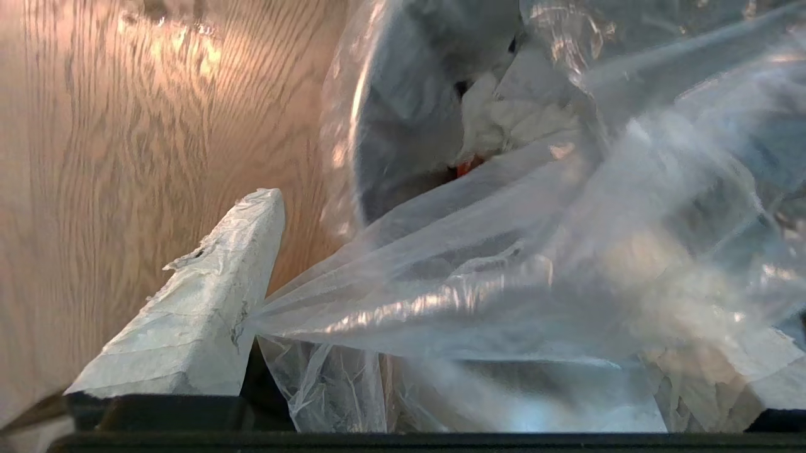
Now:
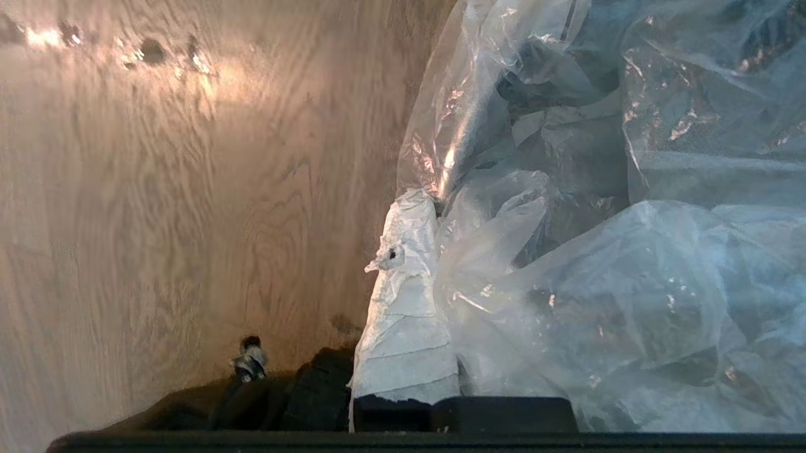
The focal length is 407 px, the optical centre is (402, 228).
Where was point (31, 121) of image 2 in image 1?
[20, 70]
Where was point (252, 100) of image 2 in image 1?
[254, 66]
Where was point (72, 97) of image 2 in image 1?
[66, 48]
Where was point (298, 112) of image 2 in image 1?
[300, 81]
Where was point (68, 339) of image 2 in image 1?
[43, 299]
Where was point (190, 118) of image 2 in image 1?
[190, 80]
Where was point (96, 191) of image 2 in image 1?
[84, 147]
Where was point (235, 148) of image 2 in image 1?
[234, 112]
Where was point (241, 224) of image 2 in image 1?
[234, 189]
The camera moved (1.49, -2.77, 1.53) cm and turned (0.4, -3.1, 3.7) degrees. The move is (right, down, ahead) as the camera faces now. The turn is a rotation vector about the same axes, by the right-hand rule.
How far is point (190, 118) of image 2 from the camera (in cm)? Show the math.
Same point in image 1: (190, 80)
Lens distortion: small
With the camera's turn undone = (190, 80) rotated by (-0.4, 3.1, -3.7) degrees = (209, 100)
Shift in x = 209 − 190 = 19 px
Pixels from centre = 209 − 402 = -193 px
Depth = (focal length × move right − pixels from centre × move ahead) ÷ shift = (407 × 1.49 − (-193) × 1.53) ÷ 19 = (606.43 − (-295.29)) ÷ 19 = 901.72 ÷ 19 = 47.5 cm
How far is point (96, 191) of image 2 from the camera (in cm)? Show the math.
Same point in image 1: (84, 147)
Lens distortion: small
With the camera's turn undone = (84, 147) rotated by (-0.4, 3.1, -3.7) degrees = (114, 172)
Shift in y = 172 − 191 = -19 px
Pixels from centre = 172 − 228 = -56 px
Depth = (focal length × move down − pixels from centre × move ahead) ÷ shift = (407 × (-2.77) − (-56) × 1.53) ÷ (-19) = (-1127.39 − (-85.68)) ÷ (-19) = -1041.71 ÷ (-19) = 54.8 cm
